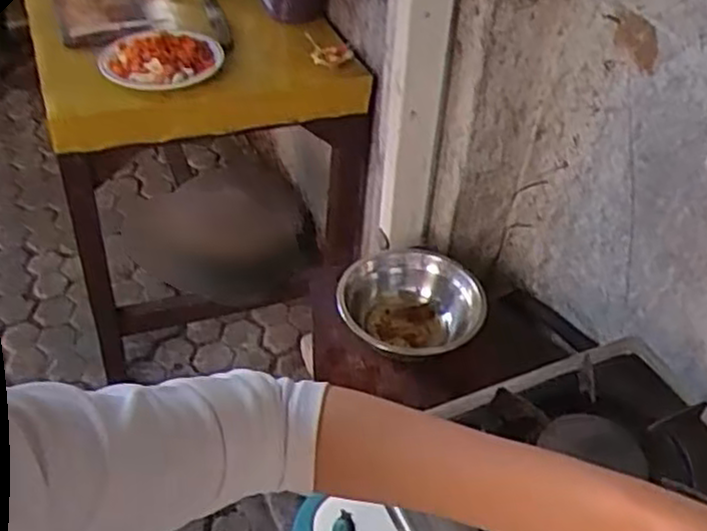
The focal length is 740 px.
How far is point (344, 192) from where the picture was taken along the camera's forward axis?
1.607 m

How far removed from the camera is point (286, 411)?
417 millimetres

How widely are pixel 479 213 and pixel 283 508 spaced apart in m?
0.826

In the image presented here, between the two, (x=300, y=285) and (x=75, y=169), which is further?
(x=300, y=285)

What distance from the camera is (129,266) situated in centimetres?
208.2

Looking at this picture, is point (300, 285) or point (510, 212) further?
point (300, 285)

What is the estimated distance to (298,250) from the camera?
1860 mm

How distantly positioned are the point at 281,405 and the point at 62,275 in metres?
1.761

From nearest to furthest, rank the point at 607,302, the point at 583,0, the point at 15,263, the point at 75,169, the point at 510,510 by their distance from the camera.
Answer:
1. the point at 510,510
2. the point at 583,0
3. the point at 607,302
4. the point at 75,169
5. the point at 15,263

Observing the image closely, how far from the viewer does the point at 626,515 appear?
1.110 feet

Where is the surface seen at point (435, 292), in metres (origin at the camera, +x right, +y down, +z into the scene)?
(0.113, 0.037, 1.029)

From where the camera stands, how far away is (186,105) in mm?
1269

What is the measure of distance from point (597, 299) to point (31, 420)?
815 millimetres

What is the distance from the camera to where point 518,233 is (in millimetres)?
1127

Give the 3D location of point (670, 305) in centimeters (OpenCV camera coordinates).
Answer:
(36.1, 4.5, 84.8)

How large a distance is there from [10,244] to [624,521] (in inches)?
83.04

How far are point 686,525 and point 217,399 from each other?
23.5cm

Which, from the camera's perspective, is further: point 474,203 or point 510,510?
point 474,203

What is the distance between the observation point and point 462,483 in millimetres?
383

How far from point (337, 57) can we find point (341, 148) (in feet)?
0.589

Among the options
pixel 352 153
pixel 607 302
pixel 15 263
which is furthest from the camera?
pixel 15 263

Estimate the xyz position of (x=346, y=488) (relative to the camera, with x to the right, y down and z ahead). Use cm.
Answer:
(-0.4, 12.4, 41.4)

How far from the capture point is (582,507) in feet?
1.150
